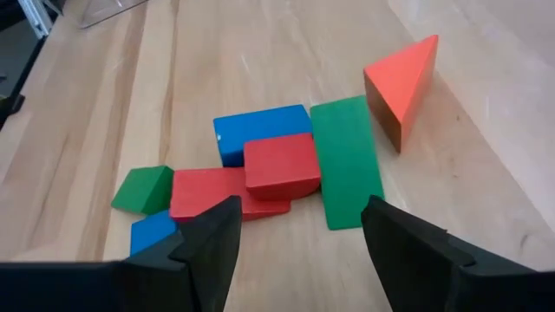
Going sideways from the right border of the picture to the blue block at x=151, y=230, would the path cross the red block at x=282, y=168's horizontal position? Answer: yes
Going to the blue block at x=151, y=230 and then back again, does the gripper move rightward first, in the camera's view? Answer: no
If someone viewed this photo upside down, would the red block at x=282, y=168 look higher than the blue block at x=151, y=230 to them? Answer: no
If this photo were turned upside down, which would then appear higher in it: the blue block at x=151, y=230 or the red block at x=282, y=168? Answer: the blue block
